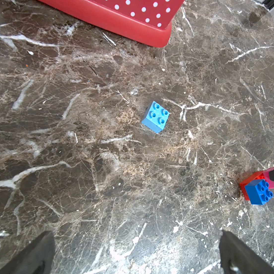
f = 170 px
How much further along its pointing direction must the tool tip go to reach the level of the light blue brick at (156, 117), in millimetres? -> ~178 mm
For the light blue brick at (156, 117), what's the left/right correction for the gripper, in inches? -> Right 1.1 in
